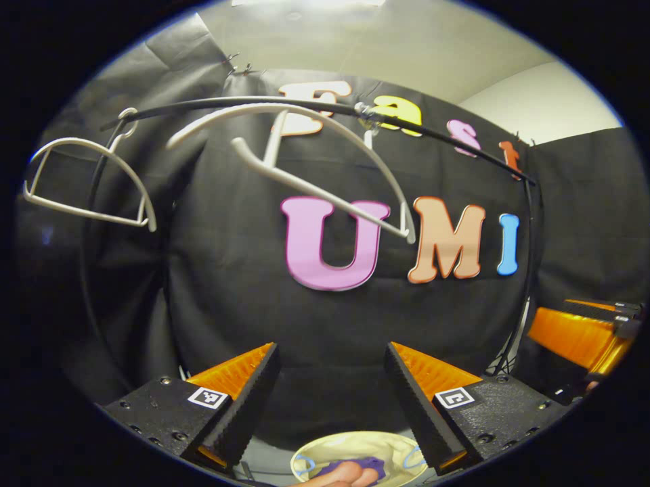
Question: Camera-to-spot at pixel (495, 281) range?
Answer: Roughly 24.9 in from the viewpoint.

Question: What depth does the camera see the spot at pixel (496, 141) at?
Answer: I'd estimate 28.0 in.

Question: How far is the spot at pixel (436, 263) from the spot at pixel (488, 193)?
Answer: Best guess: 16.4 in.

Question: Which one's further back, the spot at pixel (448, 139) or the spot at pixel (501, 150)?
Answer: The farther one is the spot at pixel (501, 150).

